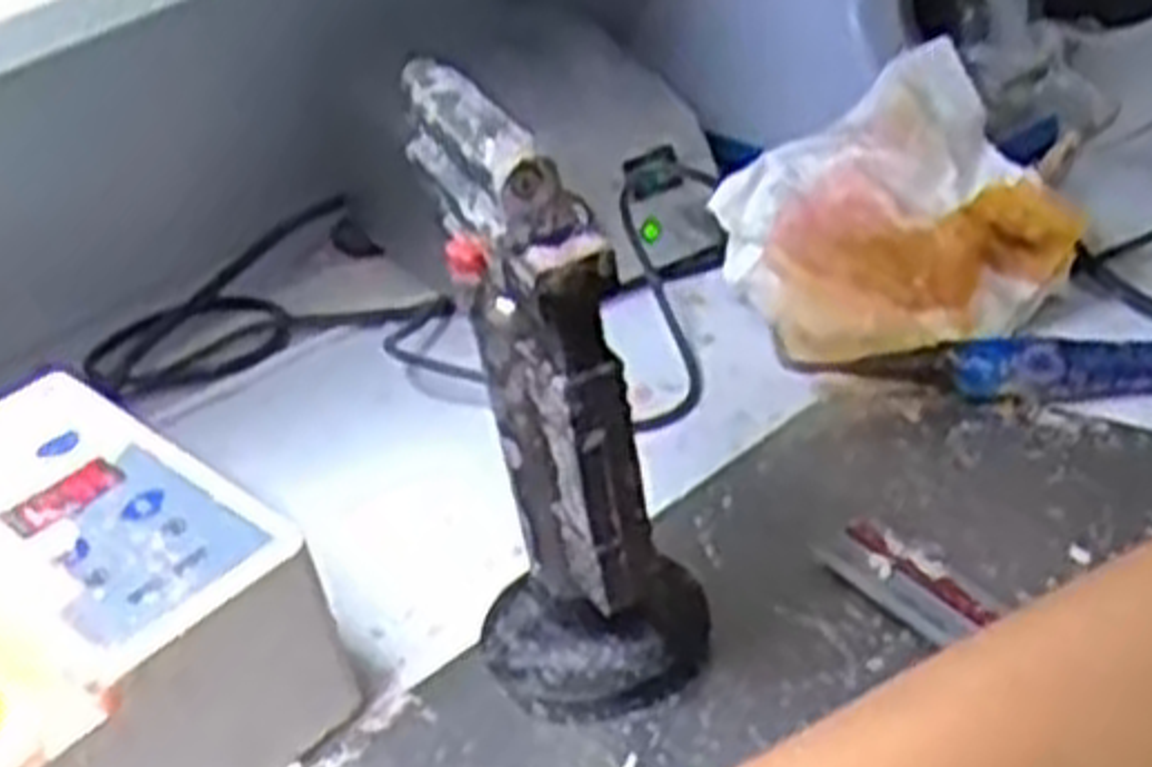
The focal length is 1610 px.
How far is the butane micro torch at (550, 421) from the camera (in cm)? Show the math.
Edge pixels: (459, 70), (558, 719)
Real size ≈ 15.7 cm
Size in pixels = sqrt((558 - 459)^2 + (719 - 70)^2) = 657 px
Distance from the camera = focal length * real size / size in pixels = 1610 * 15.7 / 657 = 38.5 cm
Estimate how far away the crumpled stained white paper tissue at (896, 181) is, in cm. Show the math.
Edge pixels: (785, 356), (1041, 173)
Real size ≈ 10.4 cm
Size in pixels = sqrt((1041 - 785)^2 + (356 - 173)^2) = 315 px
Distance from the camera = focal length * real size / size in pixels = 1610 * 10.4 / 315 = 53.2 cm
